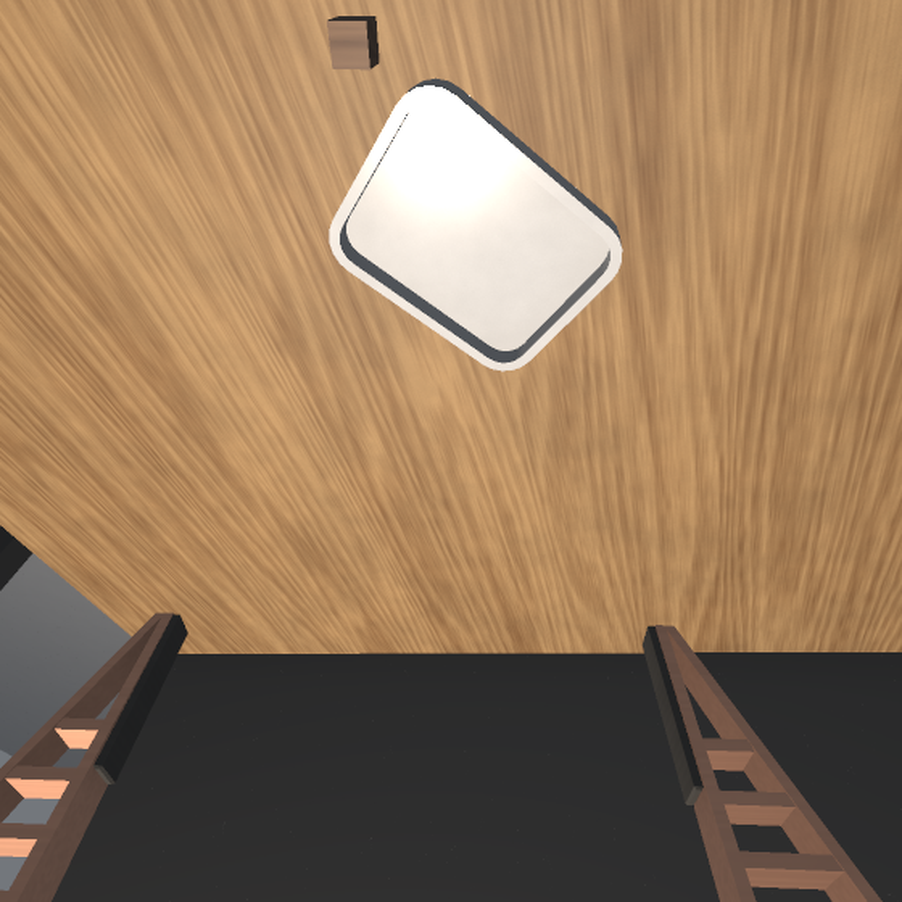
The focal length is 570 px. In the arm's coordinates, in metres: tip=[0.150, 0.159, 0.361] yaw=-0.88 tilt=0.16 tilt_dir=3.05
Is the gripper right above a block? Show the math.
Block: pixel (353, 42)
Going straight down, the gripper lands at: (516, 157)
Gap right in the picture ≈ -0.078 m
Gap up in the picture ≈ 0.052 m
Picture right, in the arm's axes = (cos(yaw), sin(yaw)) = (cos(-0.88), sin(-0.88)) = (0.637, -0.771)
Picture up, in the arm's axes = (-sin(yaw), cos(yaw)) = (0.771, 0.637)
Move = gap right × picture right + gap up × picture up = -0.078 × (0.637, -0.771) + 0.052 × (0.771, 0.637) = (-0.010, 0.093) m
Goal = tip + move = (0.150, 0.159) + (-0.010, 0.093) = (0.140, 0.252) m
Distance to move = √((-0.010)² + 0.093²) = 0.094 m
Lined up (within 0.02 m)? 0.094 ≥ 0.02, so no
